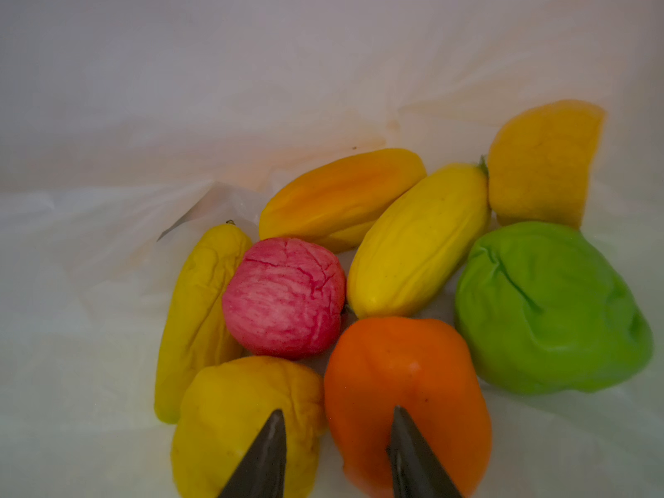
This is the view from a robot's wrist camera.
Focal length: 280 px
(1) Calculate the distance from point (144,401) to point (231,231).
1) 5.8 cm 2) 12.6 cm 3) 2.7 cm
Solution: 2
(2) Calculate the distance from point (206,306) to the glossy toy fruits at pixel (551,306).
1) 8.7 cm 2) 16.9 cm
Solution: 2
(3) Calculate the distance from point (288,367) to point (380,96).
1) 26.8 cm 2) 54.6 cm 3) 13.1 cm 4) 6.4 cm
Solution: 1
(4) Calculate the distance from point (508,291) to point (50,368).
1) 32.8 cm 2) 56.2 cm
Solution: 1
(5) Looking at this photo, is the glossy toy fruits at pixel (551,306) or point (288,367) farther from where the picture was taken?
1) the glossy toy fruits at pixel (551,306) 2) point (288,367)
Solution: 2
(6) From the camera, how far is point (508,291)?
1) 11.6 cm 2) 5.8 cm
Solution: 1
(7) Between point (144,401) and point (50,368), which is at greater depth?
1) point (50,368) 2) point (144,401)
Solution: 1
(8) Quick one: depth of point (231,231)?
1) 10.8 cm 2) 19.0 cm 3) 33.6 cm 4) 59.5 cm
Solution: 2
